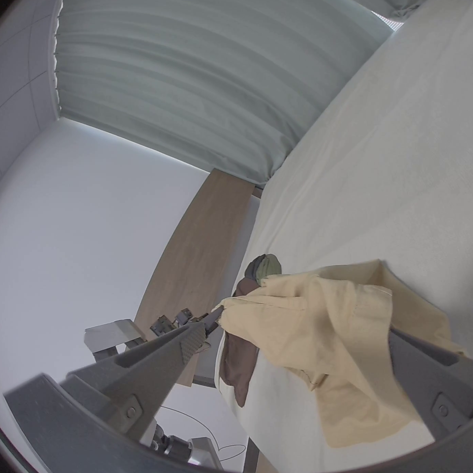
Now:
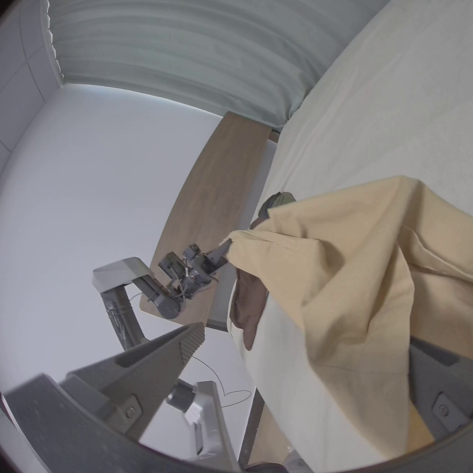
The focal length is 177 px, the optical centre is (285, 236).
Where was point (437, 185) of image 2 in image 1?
[396, 268]
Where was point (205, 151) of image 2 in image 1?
[192, 207]
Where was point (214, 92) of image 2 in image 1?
[202, 150]
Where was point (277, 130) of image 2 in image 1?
[260, 187]
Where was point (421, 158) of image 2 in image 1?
[384, 243]
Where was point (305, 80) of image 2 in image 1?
[285, 142]
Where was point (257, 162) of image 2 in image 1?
[241, 219]
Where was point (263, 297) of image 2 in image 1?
[254, 356]
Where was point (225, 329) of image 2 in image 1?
[213, 385]
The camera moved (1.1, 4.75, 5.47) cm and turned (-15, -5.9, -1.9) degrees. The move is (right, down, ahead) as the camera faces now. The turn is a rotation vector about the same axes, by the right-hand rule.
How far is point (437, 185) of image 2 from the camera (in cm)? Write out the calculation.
In image 1: (396, 268)
Lens distortion: too large to triangulate
Depth by eye ≈ 14.5 cm
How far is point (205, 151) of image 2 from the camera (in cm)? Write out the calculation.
In image 1: (192, 207)
Lens distortion: too large to triangulate
Depth by eye ≈ 106.5 cm
